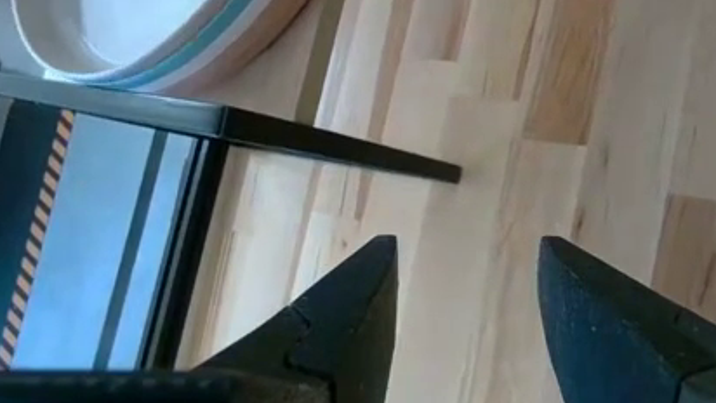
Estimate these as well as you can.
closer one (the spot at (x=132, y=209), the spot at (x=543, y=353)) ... The spot at (x=543, y=353).
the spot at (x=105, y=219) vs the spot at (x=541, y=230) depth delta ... 1.78 m.
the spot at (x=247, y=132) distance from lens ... 0.20 m.
